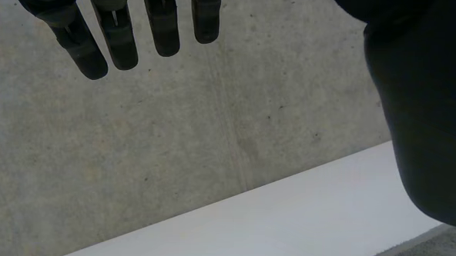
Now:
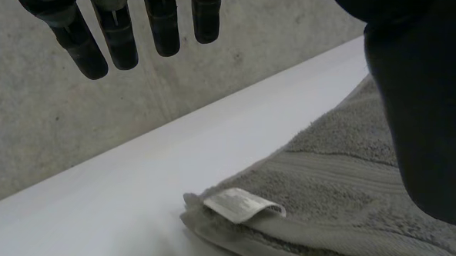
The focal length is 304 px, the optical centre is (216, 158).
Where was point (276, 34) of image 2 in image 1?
[356, 116]
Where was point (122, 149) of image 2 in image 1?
[198, 214]
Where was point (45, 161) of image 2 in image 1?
[128, 216]
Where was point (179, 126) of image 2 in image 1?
[255, 199]
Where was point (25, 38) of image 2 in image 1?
[134, 109]
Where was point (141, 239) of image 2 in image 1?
out of view
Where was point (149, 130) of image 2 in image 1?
[225, 198]
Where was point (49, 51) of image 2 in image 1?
[151, 120]
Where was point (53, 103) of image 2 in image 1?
[145, 165]
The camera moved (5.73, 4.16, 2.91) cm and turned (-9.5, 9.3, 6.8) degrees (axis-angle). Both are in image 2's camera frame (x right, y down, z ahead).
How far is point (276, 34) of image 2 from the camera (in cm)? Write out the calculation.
Same point in image 1: (356, 116)
Lens distortion: small
Corrected for the turn = (356, 116) rotated by (9.5, -9.3, -6.8) degrees = (296, 54)
Shift in x = 296 − 276 = 20 px
Pixels from centre = 296 − 216 = 80 px
Depth = (focal length × move right − pixels from centre × move ahead) ÷ shift = (304 × 5.73 − 80 × 2.91) ÷ 20 = (1741.92 − 232.8) ÷ 20 = 1509.12 ÷ 20 = 75.5 cm
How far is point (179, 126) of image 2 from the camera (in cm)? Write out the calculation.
Same point in image 1: (255, 199)
Lens distortion: small
Corrected for the turn = (255, 199) rotated by (9.5, -9.3, -6.8) degrees = (207, 146)
Shift in x = 207 − 179 = 28 px
Pixels from centre = 207 − 216 = -9 px
Depth = (focal length × move right − pixels from centre × move ahead) ÷ shift = (304 × 5.73 − (-9) × 2.91) ÷ 28 = (1741.92 − (-26.19)) ÷ 28 = 1768.11 ÷ 28 = 63.1 cm
